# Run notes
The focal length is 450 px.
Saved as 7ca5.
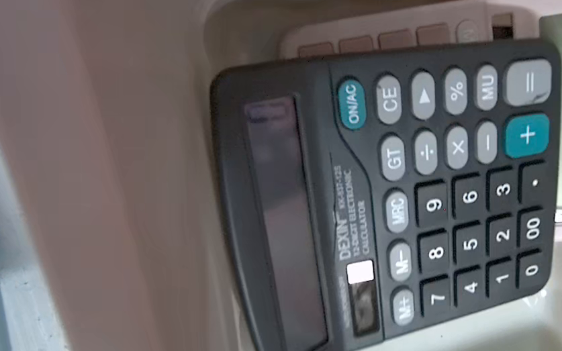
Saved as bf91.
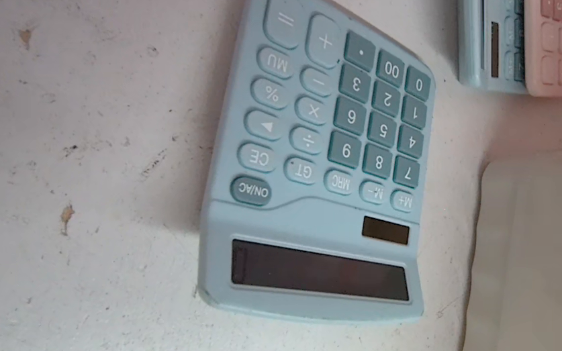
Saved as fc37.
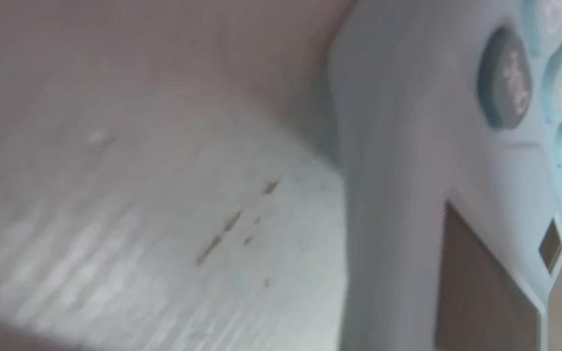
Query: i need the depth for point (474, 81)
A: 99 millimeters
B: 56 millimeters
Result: B
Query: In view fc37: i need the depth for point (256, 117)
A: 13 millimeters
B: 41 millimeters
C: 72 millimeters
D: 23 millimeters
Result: C
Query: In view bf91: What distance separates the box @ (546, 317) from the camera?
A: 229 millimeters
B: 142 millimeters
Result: A
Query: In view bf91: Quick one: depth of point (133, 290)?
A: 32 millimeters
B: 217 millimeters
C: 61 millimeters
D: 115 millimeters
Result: B
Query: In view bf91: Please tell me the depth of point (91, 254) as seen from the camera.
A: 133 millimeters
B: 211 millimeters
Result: B
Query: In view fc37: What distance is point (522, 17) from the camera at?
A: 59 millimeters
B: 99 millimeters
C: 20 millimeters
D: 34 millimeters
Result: A
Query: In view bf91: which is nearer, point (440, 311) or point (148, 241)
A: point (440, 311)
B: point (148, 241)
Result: B
